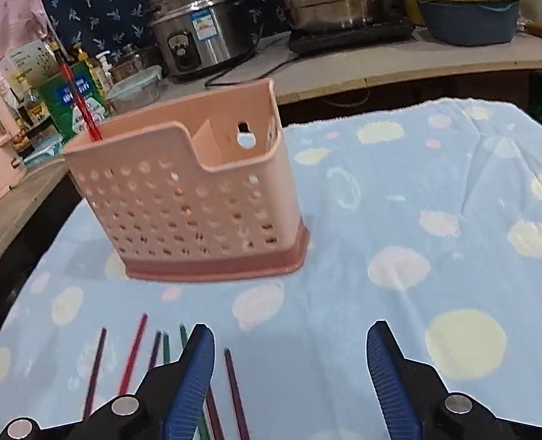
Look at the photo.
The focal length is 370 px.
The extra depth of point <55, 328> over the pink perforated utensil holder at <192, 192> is 5.5 cm.
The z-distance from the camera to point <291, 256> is 30.2 cm.
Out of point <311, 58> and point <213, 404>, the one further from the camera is point <311, 58>.
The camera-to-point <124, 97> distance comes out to 81.9 cm.
